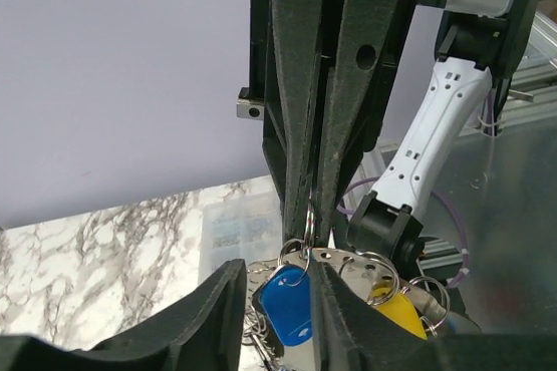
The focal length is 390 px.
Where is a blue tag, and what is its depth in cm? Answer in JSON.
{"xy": [286, 302], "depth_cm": 15.3}
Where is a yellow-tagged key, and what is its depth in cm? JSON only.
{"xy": [397, 309], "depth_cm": 15.5}
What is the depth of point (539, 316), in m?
0.502
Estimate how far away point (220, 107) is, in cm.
69.4
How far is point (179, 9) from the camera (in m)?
0.568
